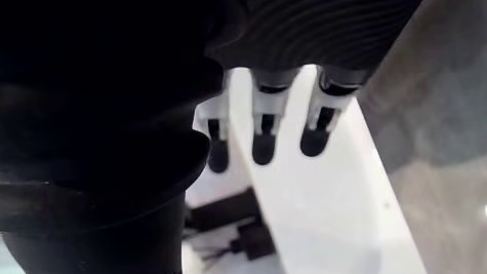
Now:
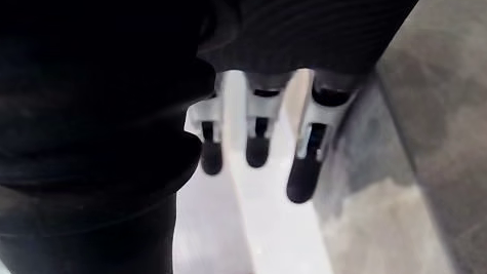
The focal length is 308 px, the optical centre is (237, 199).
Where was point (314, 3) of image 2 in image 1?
on the gripper
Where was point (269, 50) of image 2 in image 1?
on the gripper
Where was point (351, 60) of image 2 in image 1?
on the gripper
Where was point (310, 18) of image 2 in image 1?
on the gripper
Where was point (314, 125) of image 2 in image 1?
on the gripper
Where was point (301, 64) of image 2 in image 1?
on the gripper
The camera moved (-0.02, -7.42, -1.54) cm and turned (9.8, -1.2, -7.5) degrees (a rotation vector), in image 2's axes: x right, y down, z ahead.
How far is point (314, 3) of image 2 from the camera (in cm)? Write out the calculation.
Same point in image 1: it moves with the camera, so can't triangulate
Estimated depth ≈ 6.1 cm
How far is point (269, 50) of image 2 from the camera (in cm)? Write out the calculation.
Same point in image 1: it moves with the camera, so can't triangulate
Estimated depth ≈ 7.3 cm
